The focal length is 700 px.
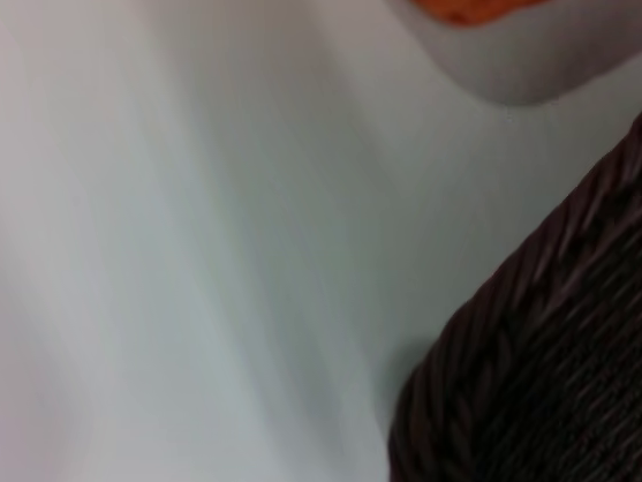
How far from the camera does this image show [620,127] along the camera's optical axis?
308mm

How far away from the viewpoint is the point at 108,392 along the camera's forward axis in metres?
0.242

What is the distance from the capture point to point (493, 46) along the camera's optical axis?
0.990 feet

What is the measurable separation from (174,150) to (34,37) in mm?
62

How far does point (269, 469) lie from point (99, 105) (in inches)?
5.67

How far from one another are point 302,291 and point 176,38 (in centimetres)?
10.7

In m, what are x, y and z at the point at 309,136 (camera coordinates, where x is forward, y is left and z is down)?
(0.273, 0.004, -0.041)

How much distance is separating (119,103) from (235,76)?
0.045m

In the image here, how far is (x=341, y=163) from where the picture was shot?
274 mm

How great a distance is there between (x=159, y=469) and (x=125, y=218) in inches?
3.46

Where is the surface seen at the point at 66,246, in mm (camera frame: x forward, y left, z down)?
(243, 87, 2)

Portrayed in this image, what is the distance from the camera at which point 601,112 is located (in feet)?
1.008

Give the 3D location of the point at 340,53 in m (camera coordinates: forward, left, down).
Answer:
(0.285, -0.008, -0.076)

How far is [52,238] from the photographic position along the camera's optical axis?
24.3 centimetres

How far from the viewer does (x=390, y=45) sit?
0.291 meters

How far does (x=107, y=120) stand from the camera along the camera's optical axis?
0.839ft

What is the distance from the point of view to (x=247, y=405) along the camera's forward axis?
250 mm
